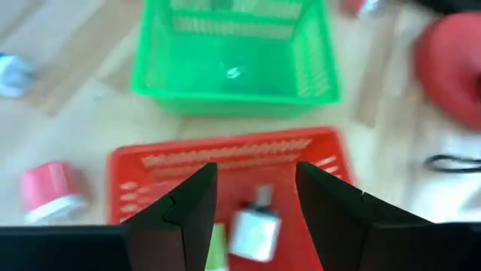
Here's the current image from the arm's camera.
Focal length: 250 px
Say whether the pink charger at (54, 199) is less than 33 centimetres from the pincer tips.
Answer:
Yes
